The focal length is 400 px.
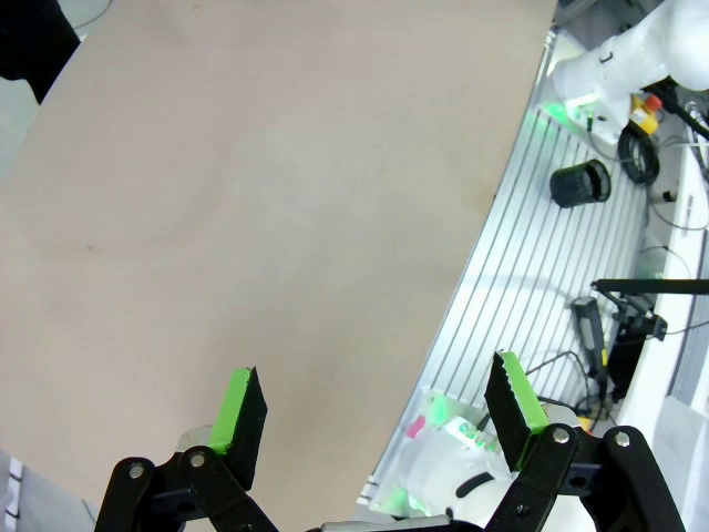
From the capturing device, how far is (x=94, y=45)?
0.40 meters

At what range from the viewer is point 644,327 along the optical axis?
0.69 meters

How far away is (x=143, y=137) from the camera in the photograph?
421 millimetres

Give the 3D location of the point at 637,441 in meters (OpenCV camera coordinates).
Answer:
(0.075, 0.045, 0.081)

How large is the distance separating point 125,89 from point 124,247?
0.666 feet

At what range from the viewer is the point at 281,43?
460 millimetres

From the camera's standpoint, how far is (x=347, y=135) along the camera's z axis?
0.48 meters

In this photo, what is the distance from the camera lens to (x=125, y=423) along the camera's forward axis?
0.41m

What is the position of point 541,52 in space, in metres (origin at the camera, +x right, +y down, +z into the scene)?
(0.321, -0.377, 0.568)

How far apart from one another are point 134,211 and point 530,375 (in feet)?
2.36

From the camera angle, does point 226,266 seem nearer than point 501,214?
Yes

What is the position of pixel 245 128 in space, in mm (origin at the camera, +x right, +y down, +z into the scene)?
(-131, -173, 451)

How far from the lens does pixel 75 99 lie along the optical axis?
15.55 inches

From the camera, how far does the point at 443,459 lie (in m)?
0.57

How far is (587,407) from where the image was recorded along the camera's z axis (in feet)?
2.42

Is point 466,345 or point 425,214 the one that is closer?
point 425,214

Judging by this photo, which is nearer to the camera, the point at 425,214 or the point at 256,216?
the point at 256,216

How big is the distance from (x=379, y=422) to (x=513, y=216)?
0.45 metres

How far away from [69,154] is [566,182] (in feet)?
2.66

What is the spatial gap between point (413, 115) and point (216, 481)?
50.6cm

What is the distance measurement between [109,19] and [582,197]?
832mm
